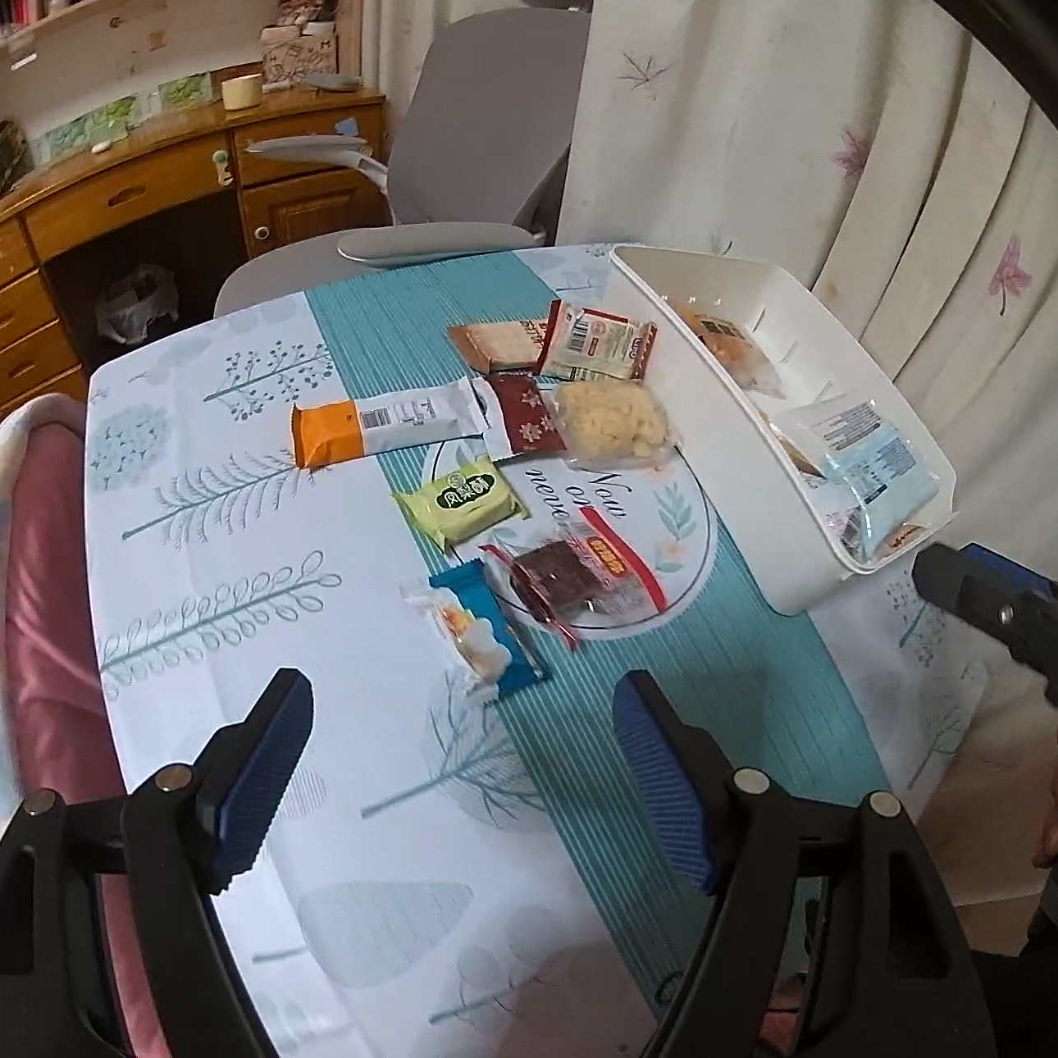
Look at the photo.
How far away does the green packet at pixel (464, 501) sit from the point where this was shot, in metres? Maybe 0.299 metres.
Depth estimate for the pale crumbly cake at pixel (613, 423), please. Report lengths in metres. That's 0.327 metres.
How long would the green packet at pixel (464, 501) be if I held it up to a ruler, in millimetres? About 63 millimetres, I think.
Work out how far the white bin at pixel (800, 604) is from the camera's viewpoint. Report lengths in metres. I'd estimate 0.273 metres.
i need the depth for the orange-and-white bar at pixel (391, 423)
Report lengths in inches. It's about 12.7 inches away.
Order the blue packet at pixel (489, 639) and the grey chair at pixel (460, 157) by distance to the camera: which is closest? The blue packet is closer.
